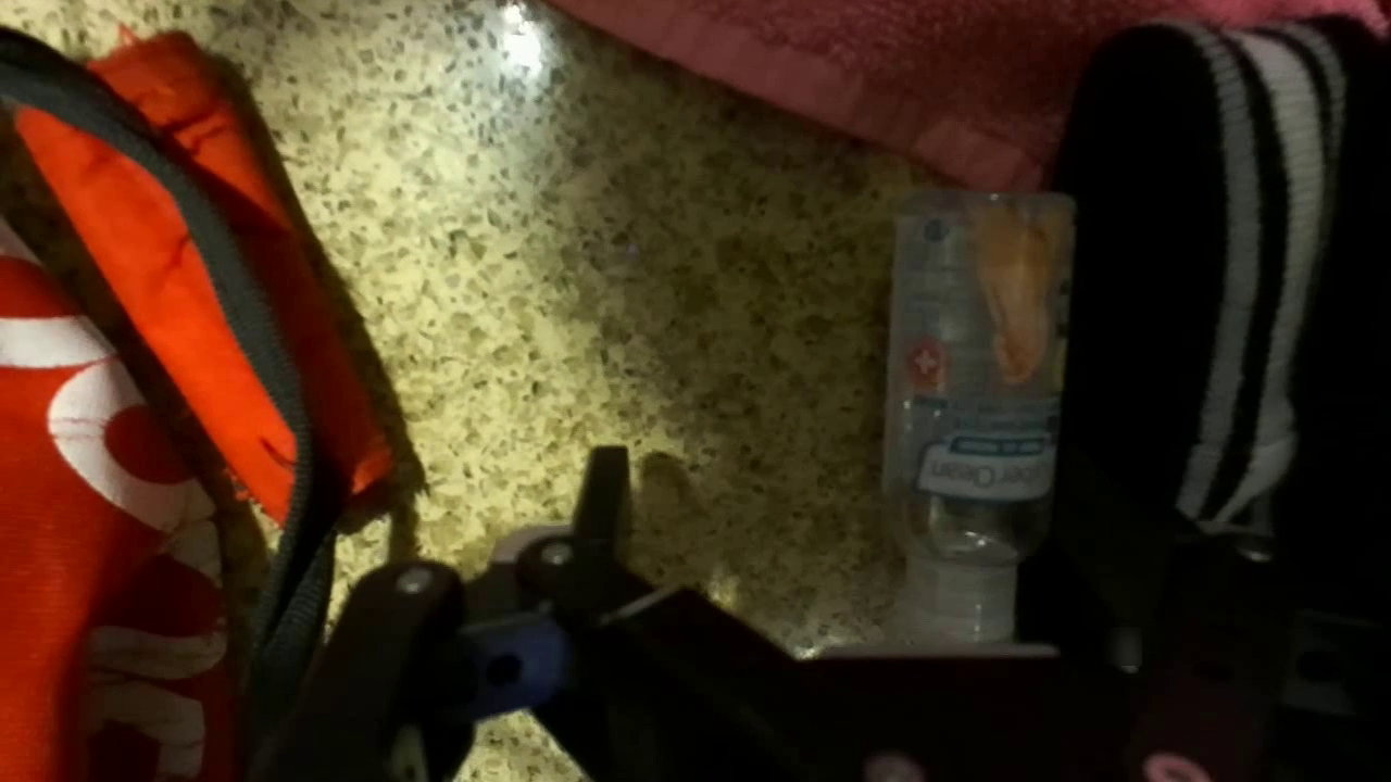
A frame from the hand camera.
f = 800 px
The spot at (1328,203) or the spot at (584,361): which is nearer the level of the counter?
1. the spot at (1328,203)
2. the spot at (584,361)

2. the spot at (584,361)

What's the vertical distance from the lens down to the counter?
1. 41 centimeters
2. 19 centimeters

2. 19 centimeters

